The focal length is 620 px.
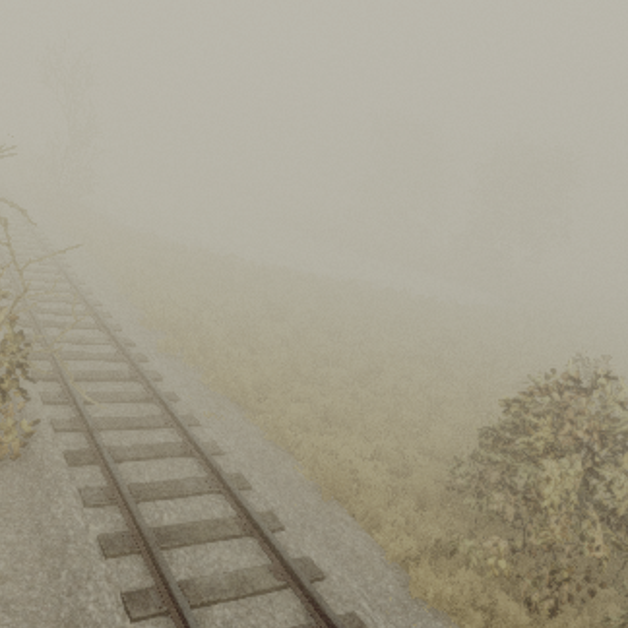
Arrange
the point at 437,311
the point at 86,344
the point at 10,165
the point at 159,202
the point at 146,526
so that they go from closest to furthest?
1. the point at 146,526
2. the point at 86,344
3. the point at 437,311
4. the point at 10,165
5. the point at 159,202

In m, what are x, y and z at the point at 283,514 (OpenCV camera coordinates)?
(-0.43, 2.89, 9.59)

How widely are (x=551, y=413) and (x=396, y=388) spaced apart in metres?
8.19

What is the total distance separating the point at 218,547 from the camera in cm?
849

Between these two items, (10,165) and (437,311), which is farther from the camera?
(10,165)

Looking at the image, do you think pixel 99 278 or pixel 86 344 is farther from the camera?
pixel 99 278

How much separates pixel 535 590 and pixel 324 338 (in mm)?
11563

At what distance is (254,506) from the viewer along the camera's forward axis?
31.5ft

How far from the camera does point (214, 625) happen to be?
23.7ft

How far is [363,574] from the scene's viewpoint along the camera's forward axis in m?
8.94

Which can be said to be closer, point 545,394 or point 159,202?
point 545,394

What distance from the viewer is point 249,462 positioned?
36.2ft

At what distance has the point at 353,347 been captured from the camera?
843 inches

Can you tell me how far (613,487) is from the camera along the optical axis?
9.27 metres

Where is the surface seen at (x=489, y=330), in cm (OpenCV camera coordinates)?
(809, 63, 2872)

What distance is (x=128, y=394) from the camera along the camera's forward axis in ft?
39.6

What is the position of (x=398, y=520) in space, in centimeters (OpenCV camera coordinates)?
(143, 340, 1095)

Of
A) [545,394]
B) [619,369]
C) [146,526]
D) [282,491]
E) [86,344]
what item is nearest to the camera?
[146,526]
